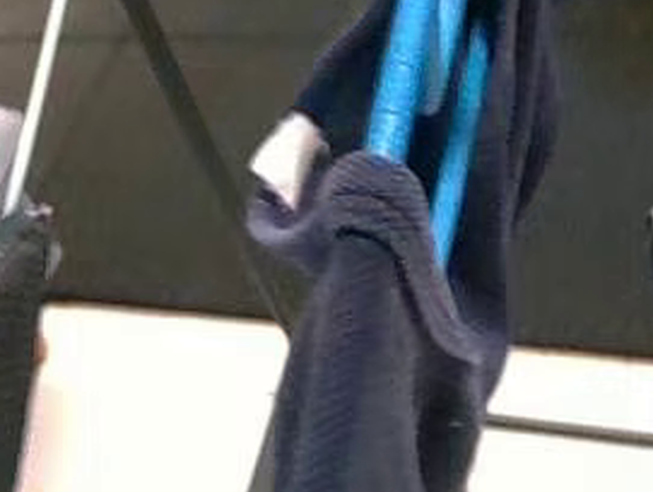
the depth at the point at [353, 249]?
A: 12 centimeters B: 26 centimeters
=> A
Distance of the point at [348, 418] from the lens?
A: 25 centimeters B: 12 centimeters C: 107 centimeters D: 52 centimeters
=> B
Which sits further from the lens, the point at [3, 481] or the point at [439, 80]?
A: the point at [3, 481] B: the point at [439, 80]
=> B
